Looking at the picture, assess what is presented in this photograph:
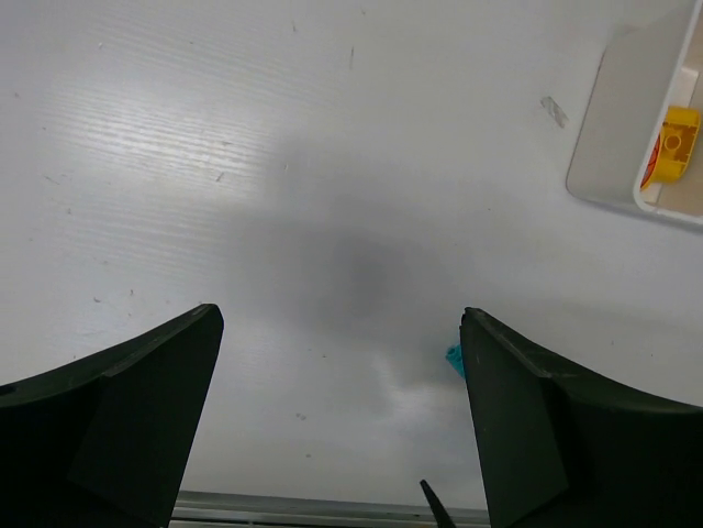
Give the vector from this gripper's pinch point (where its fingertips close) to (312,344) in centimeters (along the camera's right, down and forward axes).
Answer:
(-2.7, 4.8, 21.4)

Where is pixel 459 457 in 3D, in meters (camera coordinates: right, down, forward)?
(0.105, 0.182, 0.415)

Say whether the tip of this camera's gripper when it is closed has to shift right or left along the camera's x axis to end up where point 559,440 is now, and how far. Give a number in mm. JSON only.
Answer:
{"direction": "right", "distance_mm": 41}

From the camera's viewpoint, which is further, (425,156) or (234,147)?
(425,156)

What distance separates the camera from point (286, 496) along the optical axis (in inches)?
15.42

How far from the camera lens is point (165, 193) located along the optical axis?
31.7 cm

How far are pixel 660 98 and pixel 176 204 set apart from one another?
34.0 cm

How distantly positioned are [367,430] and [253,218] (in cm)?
21.4

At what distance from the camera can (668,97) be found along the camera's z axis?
27.2 centimetres

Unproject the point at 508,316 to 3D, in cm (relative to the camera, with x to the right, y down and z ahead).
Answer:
(14.2, 4.4, 39.0)

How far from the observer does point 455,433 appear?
1.339 ft

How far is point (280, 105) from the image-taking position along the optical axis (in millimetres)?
318

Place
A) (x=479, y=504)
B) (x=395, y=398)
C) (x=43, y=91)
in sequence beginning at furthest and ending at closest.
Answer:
(x=479, y=504), (x=395, y=398), (x=43, y=91)

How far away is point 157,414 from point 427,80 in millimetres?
309

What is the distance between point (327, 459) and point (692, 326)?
384 millimetres

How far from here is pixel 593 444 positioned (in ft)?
0.20

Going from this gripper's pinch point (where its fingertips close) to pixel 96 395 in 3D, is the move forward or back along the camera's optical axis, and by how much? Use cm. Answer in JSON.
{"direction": "back", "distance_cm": 6.7}

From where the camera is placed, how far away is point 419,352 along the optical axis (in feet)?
1.25

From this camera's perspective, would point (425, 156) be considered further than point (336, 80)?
Yes

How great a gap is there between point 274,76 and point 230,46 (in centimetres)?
3.6

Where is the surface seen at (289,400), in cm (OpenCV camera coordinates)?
(-5.3, 11.4, 37.1)

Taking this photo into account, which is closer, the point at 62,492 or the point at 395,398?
the point at 62,492

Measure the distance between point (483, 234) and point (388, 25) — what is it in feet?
0.59

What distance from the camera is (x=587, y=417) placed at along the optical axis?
0.06 meters

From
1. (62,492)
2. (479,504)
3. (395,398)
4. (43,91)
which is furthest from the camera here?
(479,504)

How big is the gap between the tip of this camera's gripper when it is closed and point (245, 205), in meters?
0.20

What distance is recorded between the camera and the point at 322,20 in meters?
0.31
